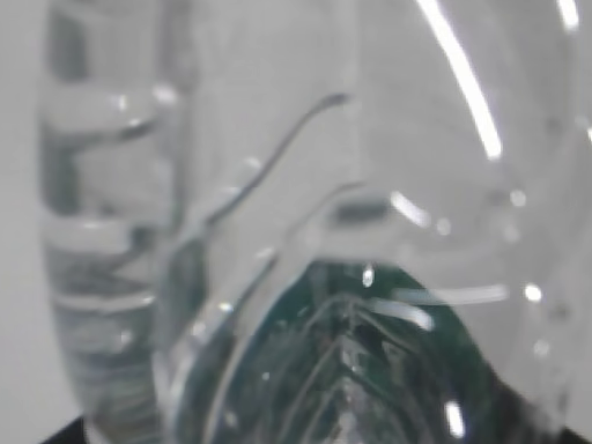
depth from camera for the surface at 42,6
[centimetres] 38.9
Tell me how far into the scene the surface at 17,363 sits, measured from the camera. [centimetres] 40.5
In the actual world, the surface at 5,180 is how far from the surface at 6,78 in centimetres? 6.5
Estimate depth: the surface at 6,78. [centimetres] 36.7
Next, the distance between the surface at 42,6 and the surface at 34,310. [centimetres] 21.1
